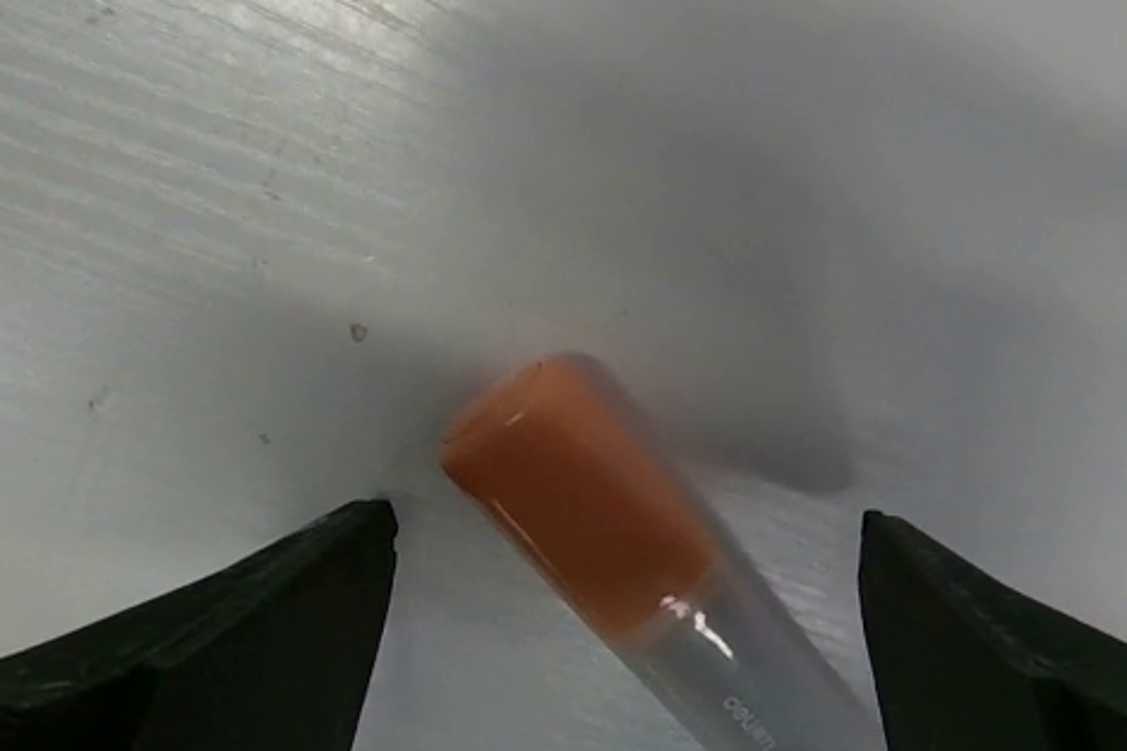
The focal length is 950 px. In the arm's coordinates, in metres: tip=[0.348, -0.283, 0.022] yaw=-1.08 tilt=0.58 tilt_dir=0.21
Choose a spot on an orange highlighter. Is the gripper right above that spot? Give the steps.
Orange highlighter: at (552, 457)
Where the gripper would land: (618, 529)
Gap right in the image ≈ -0.011 m
Gap up in the image ≈ 0.016 m
Image right, in the arm's axes = (cos(yaw), sin(yaw)) = (cos(-1.08), sin(-1.08)) = (0.471, -0.882)
Image up, in the arm's axes = (-sin(yaw), cos(yaw)) = (0.882, 0.471)
Move = gap right * image right + gap up * image up = -0.011 * (0.471, -0.882) + 0.016 * (0.882, 0.471) = (0.009, 0.017) m
Goal = tip + move = (0.348, -0.283) + (0.009, 0.017) = (0.357, -0.266) m
Distance to move = sqrt(0.009^2 + 0.017^2) = 0.019 m
Lined up (within 0.02 m)? 0.019 < 0.02, so yes
